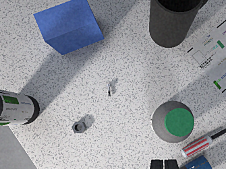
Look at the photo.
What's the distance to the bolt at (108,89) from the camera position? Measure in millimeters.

about 295 millimeters

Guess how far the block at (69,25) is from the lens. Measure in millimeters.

about 281 millimeters

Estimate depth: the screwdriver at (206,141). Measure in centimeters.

about 23.3 centimeters

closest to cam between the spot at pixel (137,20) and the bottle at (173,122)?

the bottle at (173,122)

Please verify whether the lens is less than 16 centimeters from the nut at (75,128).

no

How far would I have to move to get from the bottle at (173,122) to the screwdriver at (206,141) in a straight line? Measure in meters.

about 0.135 meters

